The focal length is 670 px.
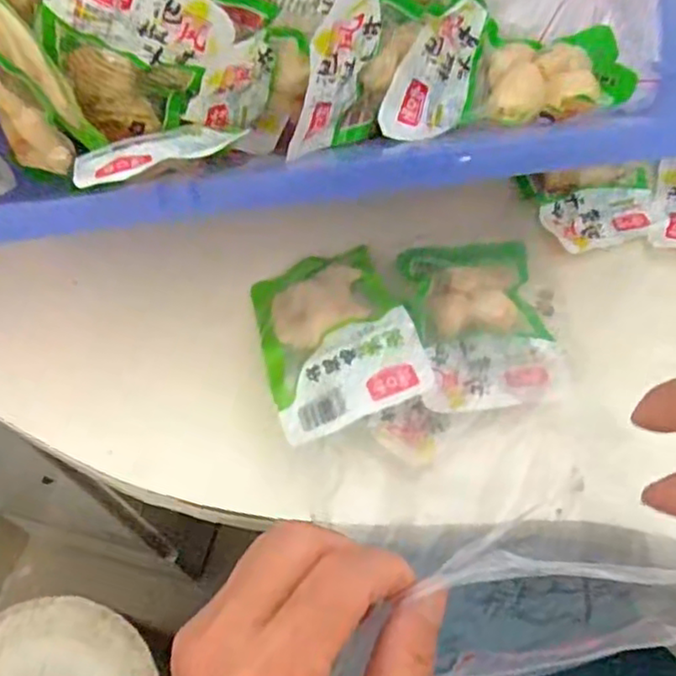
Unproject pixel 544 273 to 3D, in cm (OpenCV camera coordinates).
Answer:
(12.7, -4.0, 41.2)

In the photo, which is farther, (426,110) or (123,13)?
(426,110)

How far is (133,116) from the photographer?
1.169ft

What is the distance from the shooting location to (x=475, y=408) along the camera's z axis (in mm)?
356

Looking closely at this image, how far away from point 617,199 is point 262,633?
350mm

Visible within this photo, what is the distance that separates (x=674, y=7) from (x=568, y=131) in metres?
0.084

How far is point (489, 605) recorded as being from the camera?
30.6cm

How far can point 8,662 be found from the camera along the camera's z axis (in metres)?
0.689

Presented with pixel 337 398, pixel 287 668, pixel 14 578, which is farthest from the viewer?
pixel 14 578

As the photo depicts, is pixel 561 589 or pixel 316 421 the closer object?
pixel 561 589

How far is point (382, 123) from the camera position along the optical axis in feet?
1.106

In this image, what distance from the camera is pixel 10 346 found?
453 mm

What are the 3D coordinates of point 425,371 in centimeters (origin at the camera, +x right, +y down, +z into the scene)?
(4.5, 1.7, 34.5)

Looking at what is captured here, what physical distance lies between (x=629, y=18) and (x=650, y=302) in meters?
0.162

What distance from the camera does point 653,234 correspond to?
419mm

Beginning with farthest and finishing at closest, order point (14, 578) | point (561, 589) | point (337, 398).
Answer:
point (14, 578)
point (337, 398)
point (561, 589)

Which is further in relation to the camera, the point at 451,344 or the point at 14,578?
the point at 14,578

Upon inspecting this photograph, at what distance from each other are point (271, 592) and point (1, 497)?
36.54 inches

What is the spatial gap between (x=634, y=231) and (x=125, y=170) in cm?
30.6

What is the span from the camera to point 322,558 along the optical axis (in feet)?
0.751

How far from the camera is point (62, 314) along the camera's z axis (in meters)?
0.476

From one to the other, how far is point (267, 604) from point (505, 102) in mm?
256

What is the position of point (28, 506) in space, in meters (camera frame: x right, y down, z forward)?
(-0.477, 0.260, 1.033)
